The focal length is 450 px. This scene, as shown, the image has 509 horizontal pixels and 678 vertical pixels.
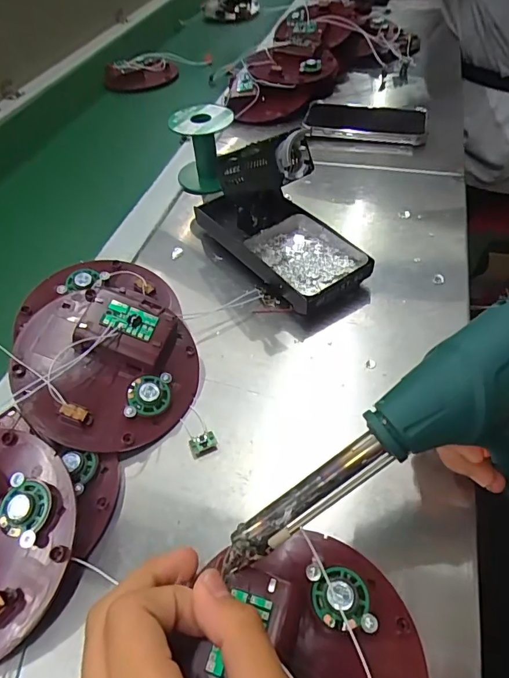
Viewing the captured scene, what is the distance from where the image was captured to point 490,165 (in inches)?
31.49

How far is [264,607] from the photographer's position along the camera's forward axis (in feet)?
0.701

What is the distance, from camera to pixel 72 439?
0.924 ft

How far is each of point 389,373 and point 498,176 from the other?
669mm

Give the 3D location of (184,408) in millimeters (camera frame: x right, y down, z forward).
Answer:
(-49, 48, 312)

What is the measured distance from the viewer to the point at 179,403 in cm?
31.2

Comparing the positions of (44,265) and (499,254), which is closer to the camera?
(44,265)

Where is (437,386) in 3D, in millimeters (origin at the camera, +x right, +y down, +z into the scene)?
(79, 21, 192)

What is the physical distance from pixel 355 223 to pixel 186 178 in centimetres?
20.6

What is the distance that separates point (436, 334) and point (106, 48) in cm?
81.2

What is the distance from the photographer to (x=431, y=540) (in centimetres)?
32.7

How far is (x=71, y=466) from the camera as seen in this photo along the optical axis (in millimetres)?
274

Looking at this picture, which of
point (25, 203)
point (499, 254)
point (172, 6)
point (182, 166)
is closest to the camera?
point (182, 166)

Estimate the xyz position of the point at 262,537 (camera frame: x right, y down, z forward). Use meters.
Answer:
(0.004, 0.092, 0.207)

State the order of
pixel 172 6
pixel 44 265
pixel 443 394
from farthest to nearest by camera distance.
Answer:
pixel 44 265 > pixel 172 6 > pixel 443 394

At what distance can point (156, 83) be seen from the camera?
28.32 inches

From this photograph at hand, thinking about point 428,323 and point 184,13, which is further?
point 184,13

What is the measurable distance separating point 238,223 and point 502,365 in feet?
0.977

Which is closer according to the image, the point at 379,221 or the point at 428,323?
the point at 428,323

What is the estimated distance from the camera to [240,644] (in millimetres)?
183

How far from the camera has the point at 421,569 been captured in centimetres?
32.7

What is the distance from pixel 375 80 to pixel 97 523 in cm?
74.7

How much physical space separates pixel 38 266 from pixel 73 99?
443mm
